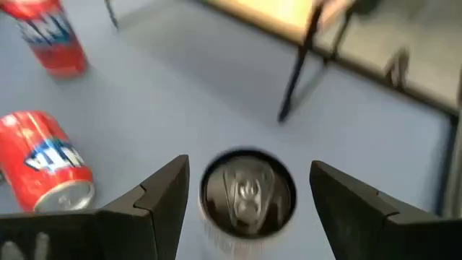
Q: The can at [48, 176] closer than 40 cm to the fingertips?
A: Yes
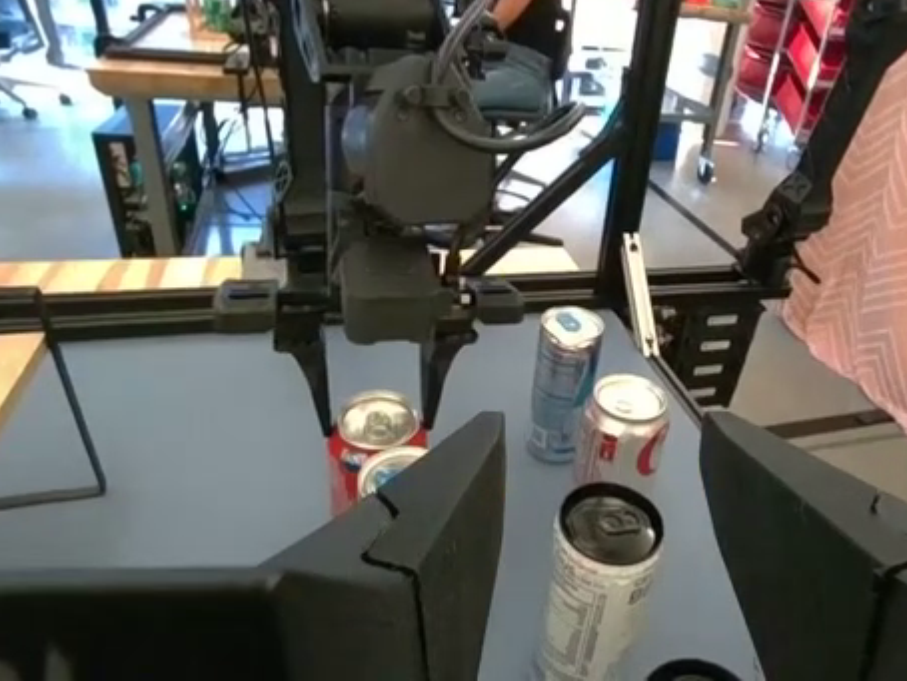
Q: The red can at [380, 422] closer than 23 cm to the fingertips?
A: No
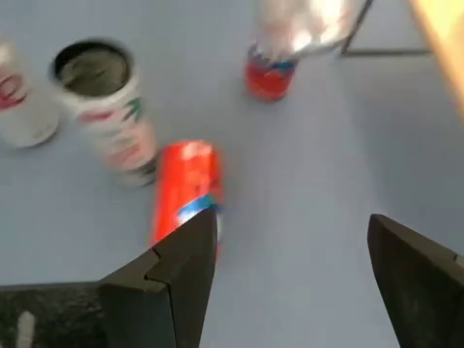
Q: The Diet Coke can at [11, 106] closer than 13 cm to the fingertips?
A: No
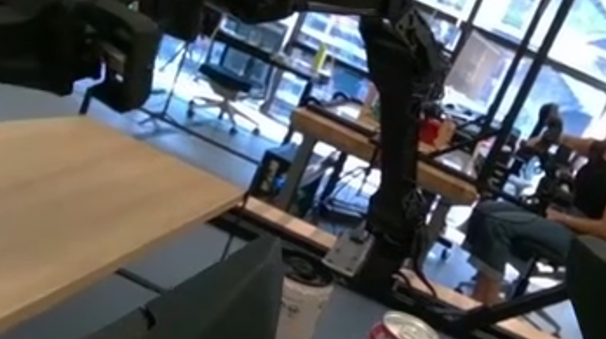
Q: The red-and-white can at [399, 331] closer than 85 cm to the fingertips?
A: Yes
